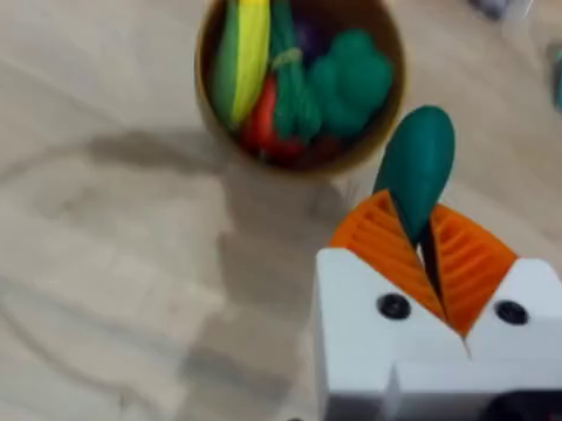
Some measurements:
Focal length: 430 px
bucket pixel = (301, 84)
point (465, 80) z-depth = 16.2 inches
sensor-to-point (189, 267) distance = 14.1 inches
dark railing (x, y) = Dark railing not found
